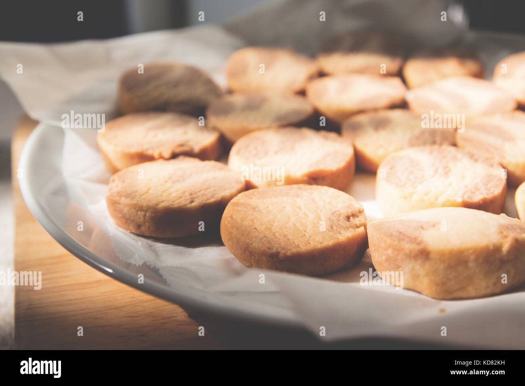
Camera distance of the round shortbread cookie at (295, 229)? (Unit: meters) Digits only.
0.225
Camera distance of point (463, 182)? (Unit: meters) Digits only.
0.244
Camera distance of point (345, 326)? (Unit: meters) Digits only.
0.189
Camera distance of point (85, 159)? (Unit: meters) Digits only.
0.276
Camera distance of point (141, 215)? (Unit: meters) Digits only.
0.234
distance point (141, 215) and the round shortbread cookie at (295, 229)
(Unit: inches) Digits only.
1.9
